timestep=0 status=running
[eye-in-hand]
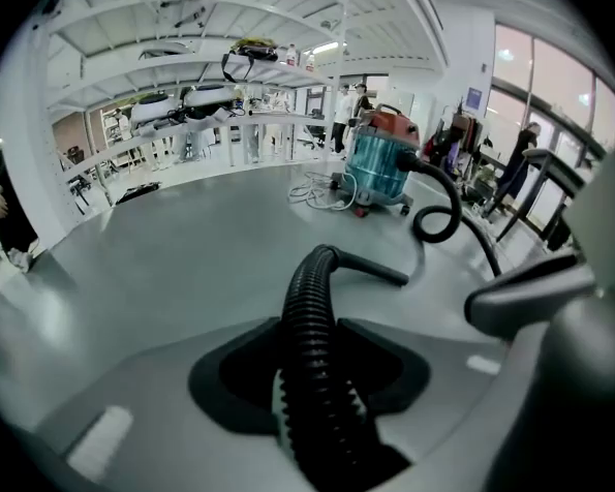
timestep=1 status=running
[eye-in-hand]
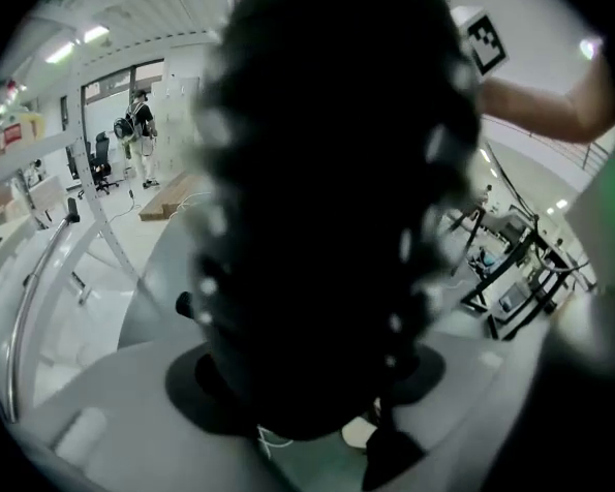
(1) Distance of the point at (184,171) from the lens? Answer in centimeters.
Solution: 228.5 centimeters
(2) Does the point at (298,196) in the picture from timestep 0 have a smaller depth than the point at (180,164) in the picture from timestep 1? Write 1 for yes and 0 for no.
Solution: 1
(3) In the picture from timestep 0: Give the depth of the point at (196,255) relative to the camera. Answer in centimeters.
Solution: 38.7 centimeters
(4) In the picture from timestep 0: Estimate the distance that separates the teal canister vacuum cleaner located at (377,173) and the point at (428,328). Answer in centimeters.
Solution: 57.2 centimeters
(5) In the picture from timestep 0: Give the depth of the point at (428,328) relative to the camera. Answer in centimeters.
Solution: 29.4 centimeters
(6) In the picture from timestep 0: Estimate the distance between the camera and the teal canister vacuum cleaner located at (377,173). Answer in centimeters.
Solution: 58.0 centimeters
